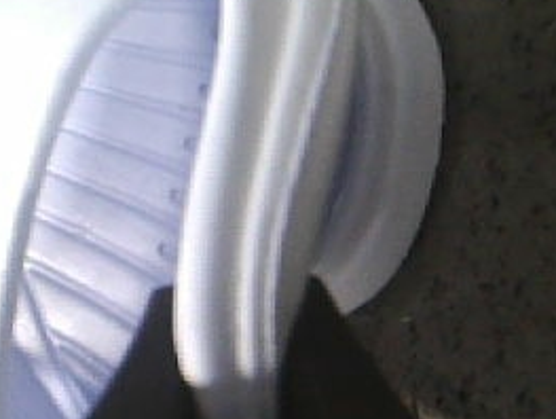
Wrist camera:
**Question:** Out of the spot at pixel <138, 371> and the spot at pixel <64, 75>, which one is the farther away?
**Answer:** spot at pixel <64, 75>

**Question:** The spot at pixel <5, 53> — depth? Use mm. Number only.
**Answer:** 139

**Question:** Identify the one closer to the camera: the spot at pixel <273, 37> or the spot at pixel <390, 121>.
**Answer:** spot at pixel <273, 37>

